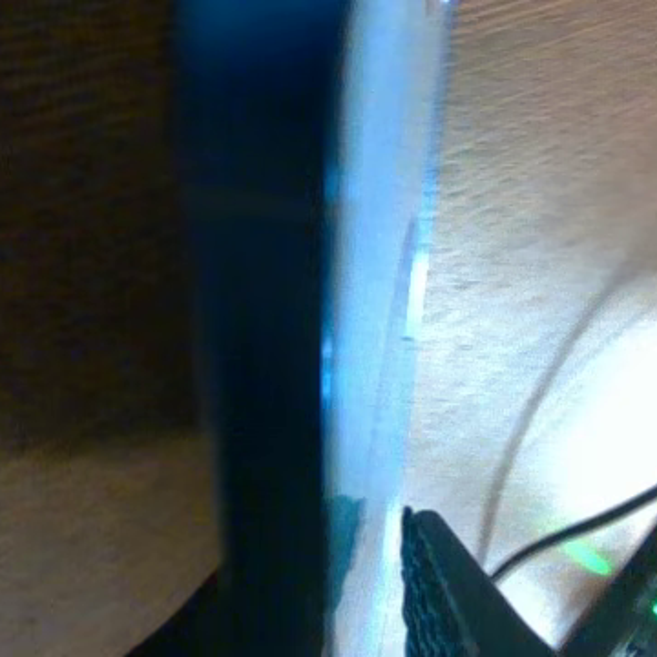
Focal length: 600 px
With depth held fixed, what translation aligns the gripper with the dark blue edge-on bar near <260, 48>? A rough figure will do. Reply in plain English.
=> You'd go 12 mm left and 71 mm up.
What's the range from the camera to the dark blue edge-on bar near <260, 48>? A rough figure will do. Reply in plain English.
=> That's 75 mm.
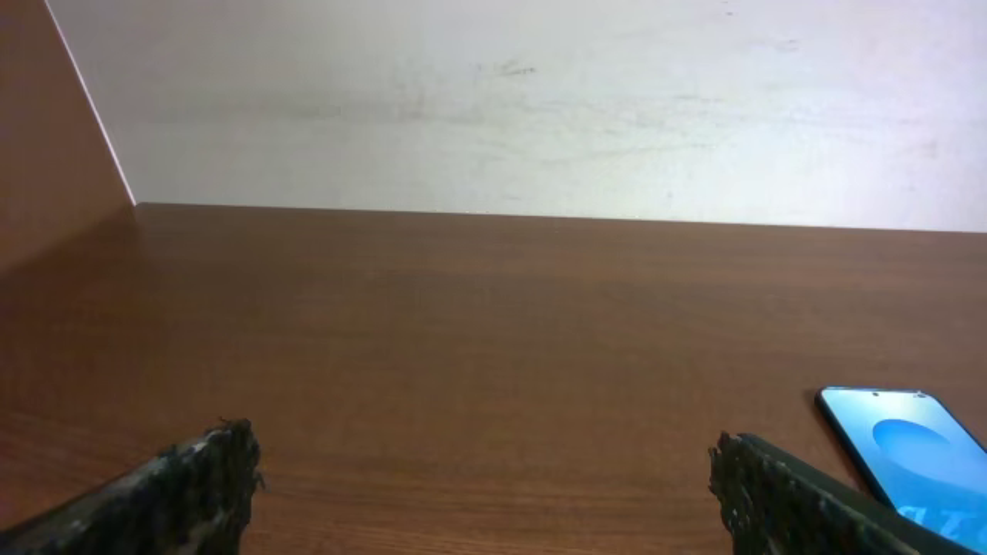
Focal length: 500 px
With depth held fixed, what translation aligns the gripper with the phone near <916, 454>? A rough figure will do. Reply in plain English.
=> You'd go 251 mm right and 151 mm down.
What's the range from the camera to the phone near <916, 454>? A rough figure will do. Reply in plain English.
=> That's 294 mm.
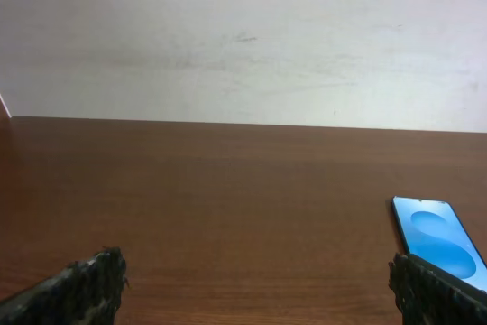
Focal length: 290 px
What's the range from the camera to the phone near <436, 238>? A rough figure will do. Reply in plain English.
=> That's 336 mm.
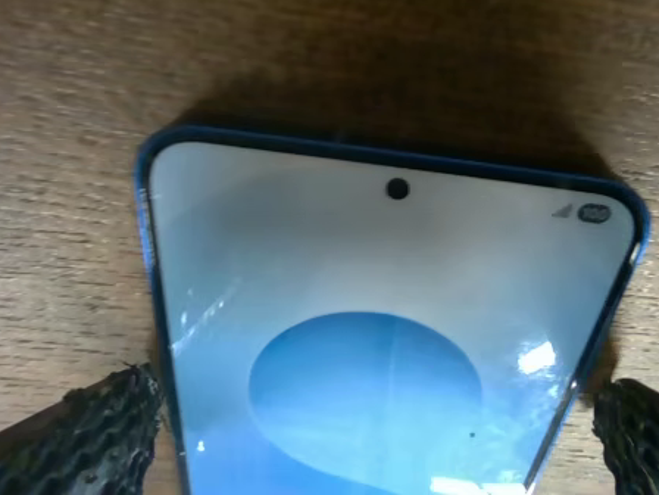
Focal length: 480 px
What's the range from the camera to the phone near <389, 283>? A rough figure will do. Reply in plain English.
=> That's 77 mm.
